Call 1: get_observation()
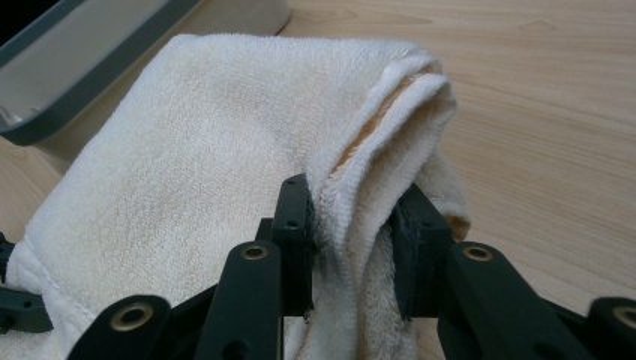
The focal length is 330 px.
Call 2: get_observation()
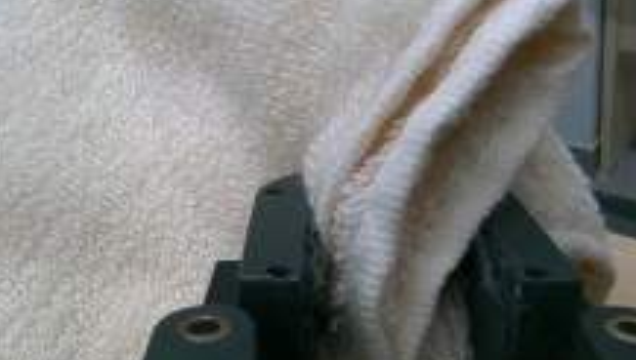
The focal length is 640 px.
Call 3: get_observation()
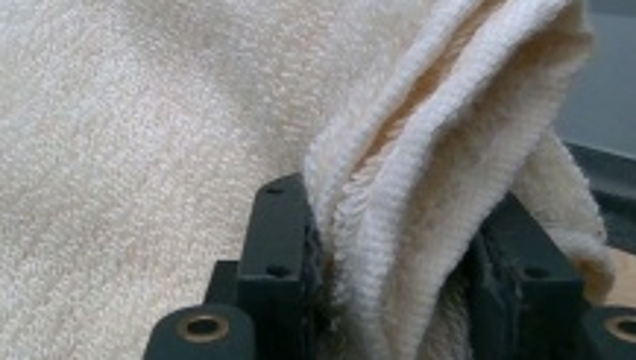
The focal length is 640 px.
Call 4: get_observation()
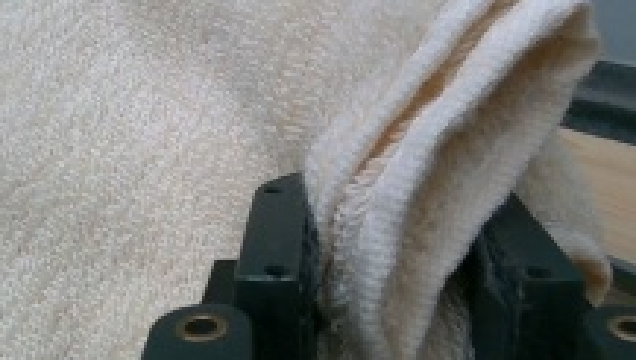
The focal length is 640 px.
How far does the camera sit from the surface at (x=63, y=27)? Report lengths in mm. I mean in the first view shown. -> That's 335 millimetres.
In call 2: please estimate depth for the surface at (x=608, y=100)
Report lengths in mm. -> Somewhere near 1417 millimetres.
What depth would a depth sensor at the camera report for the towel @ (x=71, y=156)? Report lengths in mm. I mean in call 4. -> It's roughly 108 millimetres from the lens.
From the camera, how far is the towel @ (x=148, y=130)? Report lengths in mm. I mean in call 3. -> It's roughly 107 millimetres from the lens.
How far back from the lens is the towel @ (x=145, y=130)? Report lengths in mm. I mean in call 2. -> It's about 106 millimetres away.
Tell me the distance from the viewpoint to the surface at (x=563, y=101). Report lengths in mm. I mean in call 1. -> It's about 183 millimetres away.
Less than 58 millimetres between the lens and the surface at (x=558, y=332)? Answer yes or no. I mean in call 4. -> no
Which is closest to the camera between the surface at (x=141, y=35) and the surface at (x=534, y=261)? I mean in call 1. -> The surface at (x=534, y=261).
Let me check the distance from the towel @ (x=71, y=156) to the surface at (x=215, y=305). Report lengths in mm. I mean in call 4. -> The distance is about 50 millimetres.
